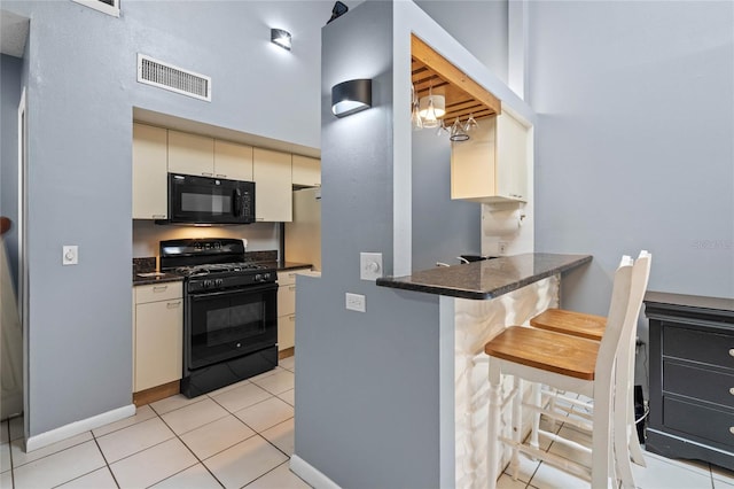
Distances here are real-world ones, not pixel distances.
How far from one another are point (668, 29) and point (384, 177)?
2.52 metres

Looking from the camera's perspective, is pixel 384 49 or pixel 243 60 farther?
pixel 243 60

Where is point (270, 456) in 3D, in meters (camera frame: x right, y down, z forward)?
(-0.56, 1.23, 2.02)

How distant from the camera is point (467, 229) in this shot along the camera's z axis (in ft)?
11.9

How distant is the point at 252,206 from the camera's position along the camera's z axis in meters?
3.44

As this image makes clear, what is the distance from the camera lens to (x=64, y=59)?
2.16 meters

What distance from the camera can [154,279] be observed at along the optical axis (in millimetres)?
2648

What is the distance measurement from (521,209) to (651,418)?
1.71m

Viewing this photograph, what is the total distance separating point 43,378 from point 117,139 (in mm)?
1574

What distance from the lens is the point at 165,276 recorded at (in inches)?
111

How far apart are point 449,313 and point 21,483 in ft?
7.68

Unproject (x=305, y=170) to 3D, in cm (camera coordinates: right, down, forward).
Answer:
(-71, -85, 398)

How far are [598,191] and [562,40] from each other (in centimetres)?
130

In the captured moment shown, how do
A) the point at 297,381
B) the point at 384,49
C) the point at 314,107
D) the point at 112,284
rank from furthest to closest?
the point at 314,107 → the point at 112,284 → the point at 297,381 → the point at 384,49

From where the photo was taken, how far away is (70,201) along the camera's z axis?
2.19 meters

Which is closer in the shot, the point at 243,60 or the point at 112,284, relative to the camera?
the point at 112,284

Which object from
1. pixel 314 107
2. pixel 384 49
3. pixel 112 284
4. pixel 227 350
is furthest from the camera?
pixel 314 107

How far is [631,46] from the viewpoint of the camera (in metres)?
2.55

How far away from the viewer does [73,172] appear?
2199 mm

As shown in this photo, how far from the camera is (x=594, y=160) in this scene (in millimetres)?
2734

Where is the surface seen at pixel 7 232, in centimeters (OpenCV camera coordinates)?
(-255, -9, 246)

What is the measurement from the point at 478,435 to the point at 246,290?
7.20ft

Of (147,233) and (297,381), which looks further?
(147,233)
